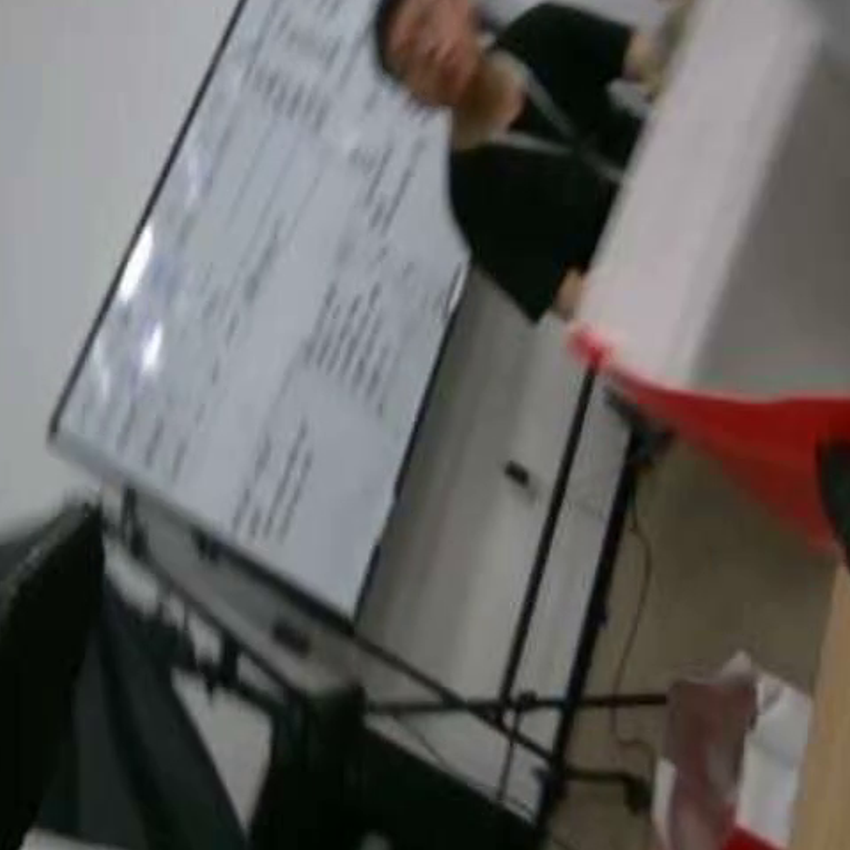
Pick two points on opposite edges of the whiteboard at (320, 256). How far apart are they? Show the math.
True size: about 87.1 cm
Endpoints: (158, 183), (452, 315)
Size in pixels = sqrt((452 - 158)^2 + (315 - 183)^2) = 322 px
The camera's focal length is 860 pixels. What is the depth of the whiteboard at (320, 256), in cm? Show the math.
Depth = focal length * true size / size in pixels = 860 * 87.1 / 322 = 232.6 cm
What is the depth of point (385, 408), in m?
2.419
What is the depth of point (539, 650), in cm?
261.8
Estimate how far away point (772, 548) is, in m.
1.952
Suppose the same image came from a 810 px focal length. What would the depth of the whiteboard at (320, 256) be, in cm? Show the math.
Depth = focal length * true size / size in pixels = 810 * 87.1 / 322 = 219.1 cm
